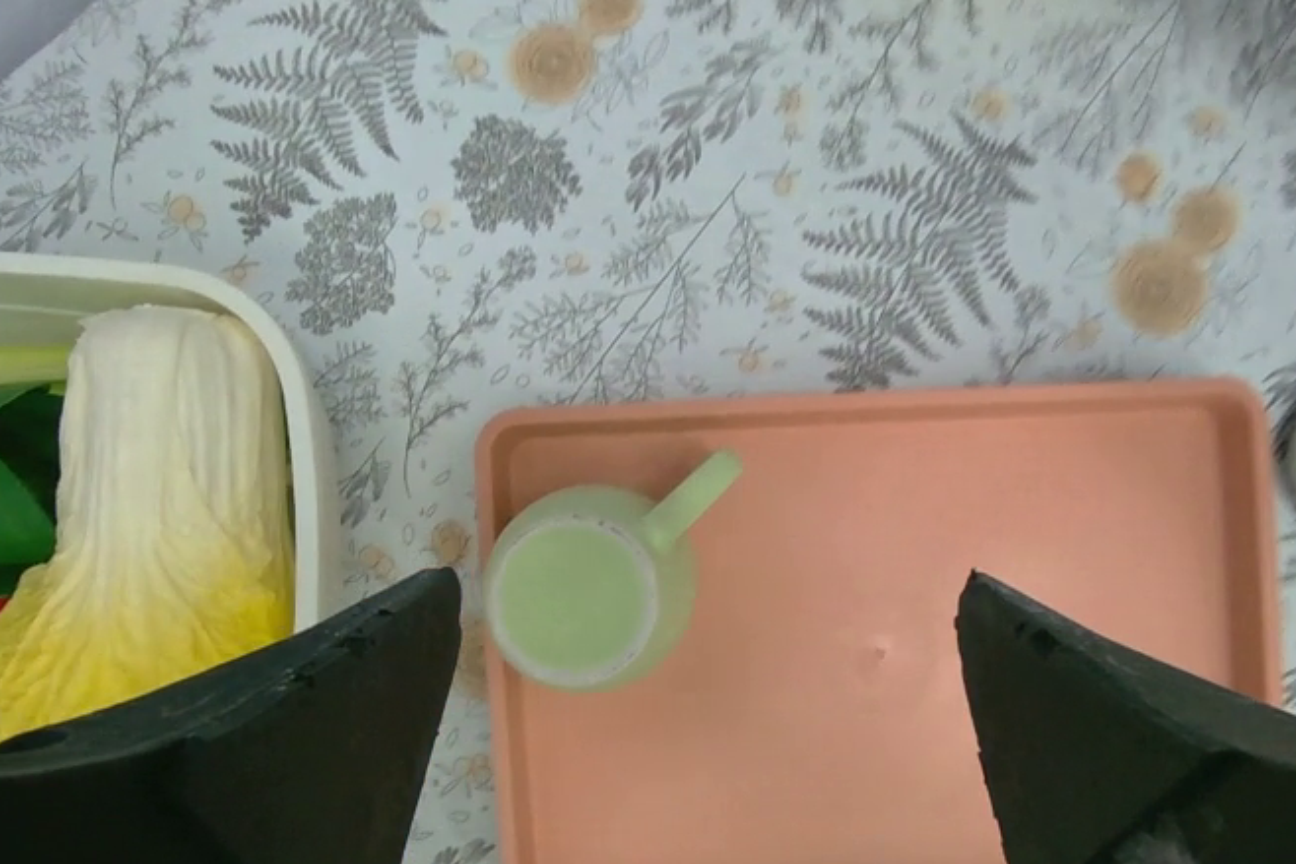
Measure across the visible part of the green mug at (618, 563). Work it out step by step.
Physical size ≈ 6.7 cm
Opposite edges: (600, 484), (645, 673)
Size in the image = √((645 - 600)² + (673 - 484)²) = 194 px
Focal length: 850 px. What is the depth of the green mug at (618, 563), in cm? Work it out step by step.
Distance from the camera = focal length · physical size / size in the image = 850 · 6.7 / 194 = 29.4 cm
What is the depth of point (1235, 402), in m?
0.369
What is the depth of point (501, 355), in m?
0.404
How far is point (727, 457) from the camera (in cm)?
32.3
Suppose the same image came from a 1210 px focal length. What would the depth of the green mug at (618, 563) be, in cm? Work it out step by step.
Distance from the camera = focal length · physical size / size in the image = 1210 · 6.7 / 194 = 41.8 cm
